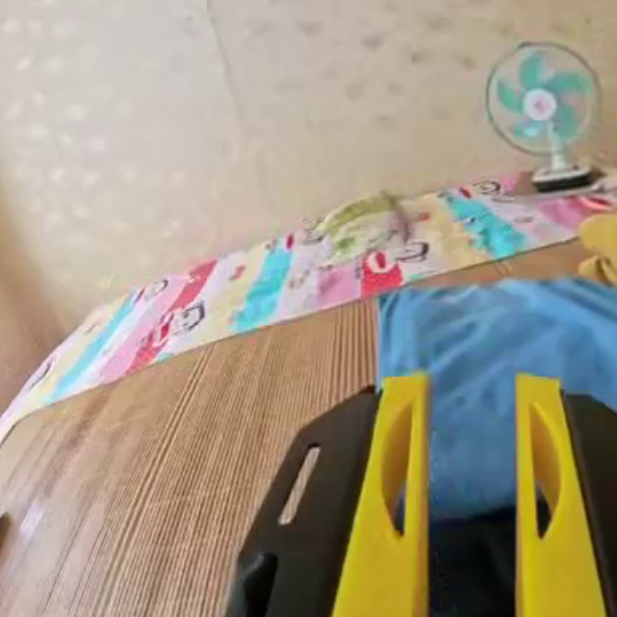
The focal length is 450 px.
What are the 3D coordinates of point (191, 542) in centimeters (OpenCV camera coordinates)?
(-14.2, 24.2, 45.5)

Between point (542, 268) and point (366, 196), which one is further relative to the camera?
point (366, 196)

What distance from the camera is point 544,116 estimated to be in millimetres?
974

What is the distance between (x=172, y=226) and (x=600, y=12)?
57.97 inches

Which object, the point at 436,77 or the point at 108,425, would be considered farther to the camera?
the point at 436,77

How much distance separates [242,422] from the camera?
62.8 centimetres

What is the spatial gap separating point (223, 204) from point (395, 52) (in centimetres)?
68.8

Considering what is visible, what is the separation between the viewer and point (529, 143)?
1053mm

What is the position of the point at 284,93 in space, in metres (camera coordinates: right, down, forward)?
(-0.103, -0.633, 1.312)

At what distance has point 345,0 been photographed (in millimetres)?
1171

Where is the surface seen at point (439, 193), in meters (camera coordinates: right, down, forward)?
(0.378, -0.359, 1.321)

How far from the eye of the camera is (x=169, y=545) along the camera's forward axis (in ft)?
1.52

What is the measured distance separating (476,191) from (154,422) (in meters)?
1.02

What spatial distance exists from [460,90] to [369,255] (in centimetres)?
60.8

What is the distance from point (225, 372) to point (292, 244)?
0.64 meters

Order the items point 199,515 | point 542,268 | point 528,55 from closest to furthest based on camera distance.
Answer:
point 199,515 < point 542,268 < point 528,55

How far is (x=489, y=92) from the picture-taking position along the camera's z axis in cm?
105.1

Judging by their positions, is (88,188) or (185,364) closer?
(185,364)

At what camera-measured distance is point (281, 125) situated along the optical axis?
135.4 cm

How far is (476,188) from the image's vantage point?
1253 mm

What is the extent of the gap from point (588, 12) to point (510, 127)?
1.574 feet

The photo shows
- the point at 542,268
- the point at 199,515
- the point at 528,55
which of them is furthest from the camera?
the point at 528,55

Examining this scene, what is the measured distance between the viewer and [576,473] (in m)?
0.07
